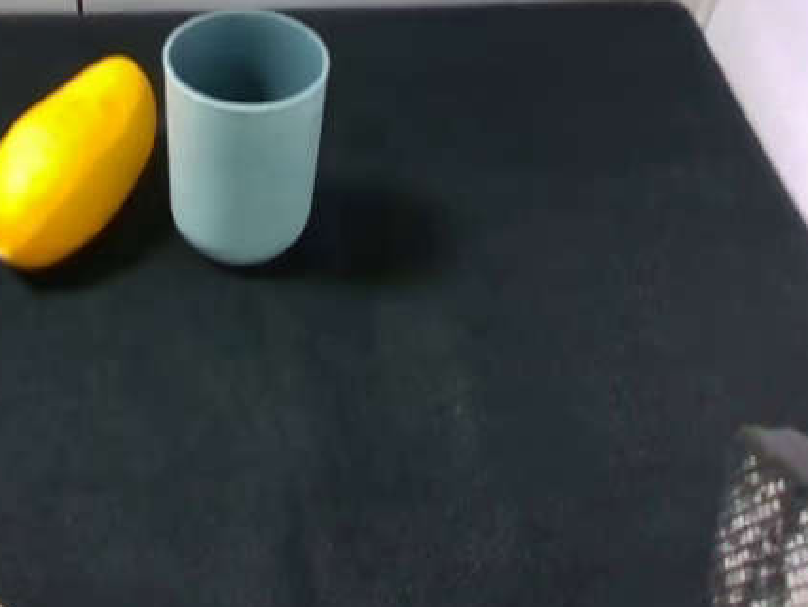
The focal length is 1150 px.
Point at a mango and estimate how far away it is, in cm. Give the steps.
Location: (71, 160)
Edge pixels: (21, 114), (117, 209)
Size in the image = √((117 - 21)² + (209 - 114)²) = 135 px
True size ≈ 6.2 cm
Depth = focal length · true size / size in the image = 1150 · 6.2 / 135 = 52.8 cm
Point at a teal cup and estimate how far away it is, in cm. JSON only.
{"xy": [245, 137], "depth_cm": 47.8}
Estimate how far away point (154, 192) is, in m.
0.58
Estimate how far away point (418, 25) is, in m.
0.69
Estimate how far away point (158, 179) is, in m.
0.58
